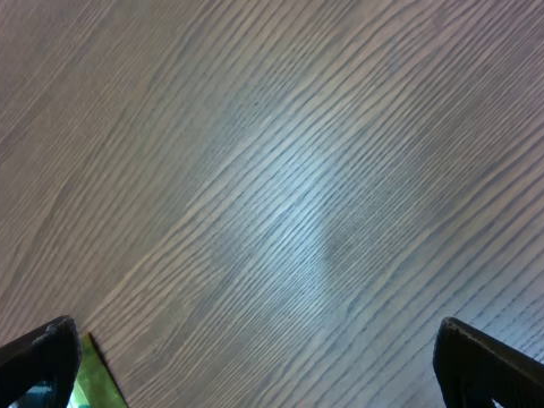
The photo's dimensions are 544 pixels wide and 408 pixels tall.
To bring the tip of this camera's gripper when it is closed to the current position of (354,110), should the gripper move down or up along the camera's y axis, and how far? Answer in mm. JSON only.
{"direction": "up", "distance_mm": 113}

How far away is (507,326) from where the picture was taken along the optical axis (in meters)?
0.285

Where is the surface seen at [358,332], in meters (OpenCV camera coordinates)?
(0.072, 0.107, 0.309)

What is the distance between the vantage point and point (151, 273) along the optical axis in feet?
1.167

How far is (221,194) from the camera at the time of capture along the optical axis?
340mm

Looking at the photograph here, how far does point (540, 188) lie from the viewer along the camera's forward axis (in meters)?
0.281

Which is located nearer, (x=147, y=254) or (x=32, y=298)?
(x=147, y=254)

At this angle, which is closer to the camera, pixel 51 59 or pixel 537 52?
pixel 537 52

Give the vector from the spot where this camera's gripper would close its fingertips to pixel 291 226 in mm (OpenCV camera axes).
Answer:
(22, -15, 229)

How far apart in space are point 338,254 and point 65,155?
0.302 meters

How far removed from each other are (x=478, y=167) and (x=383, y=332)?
0.151 metres

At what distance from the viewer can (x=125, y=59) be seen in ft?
1.204

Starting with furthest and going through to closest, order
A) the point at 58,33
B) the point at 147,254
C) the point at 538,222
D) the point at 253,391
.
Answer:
the point at 58,33 > the point at 147,254 > the point at 253,391 > the point at 538,222

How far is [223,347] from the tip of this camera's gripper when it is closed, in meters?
0.264

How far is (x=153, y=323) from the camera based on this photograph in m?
0.355

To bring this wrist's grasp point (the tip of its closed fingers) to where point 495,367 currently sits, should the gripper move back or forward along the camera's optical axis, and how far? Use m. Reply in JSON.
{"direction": "back", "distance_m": 0.021}

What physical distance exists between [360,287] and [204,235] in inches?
5.78

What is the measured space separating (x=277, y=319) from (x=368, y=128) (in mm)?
182

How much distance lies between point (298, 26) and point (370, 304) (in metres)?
0.247

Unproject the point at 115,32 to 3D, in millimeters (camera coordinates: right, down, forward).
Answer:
(-163, -178, 371)

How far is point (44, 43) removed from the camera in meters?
0.392

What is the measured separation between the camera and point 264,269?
1.079ft

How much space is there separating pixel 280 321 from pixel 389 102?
208 mm

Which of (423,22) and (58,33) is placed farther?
(58,33)

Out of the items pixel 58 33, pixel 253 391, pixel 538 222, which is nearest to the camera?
pixel 538 222

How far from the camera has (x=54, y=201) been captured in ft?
1.263

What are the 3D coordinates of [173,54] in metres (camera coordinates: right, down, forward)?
(-0.096, -0.146, 0.354)
